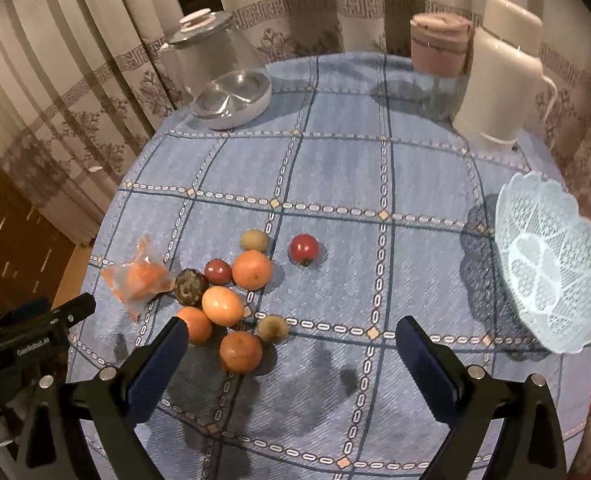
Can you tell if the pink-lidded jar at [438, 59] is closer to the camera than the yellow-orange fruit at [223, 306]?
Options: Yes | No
No
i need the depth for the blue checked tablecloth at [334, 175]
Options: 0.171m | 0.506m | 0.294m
0.294m
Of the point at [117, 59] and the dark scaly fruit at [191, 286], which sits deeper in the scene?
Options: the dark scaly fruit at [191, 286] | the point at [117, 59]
the point at [117, 59]
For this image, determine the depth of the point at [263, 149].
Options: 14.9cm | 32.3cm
32.3cm
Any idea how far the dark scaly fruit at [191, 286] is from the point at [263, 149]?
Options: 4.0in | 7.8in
7.8in
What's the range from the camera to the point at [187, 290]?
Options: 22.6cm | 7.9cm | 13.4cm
22.6cm
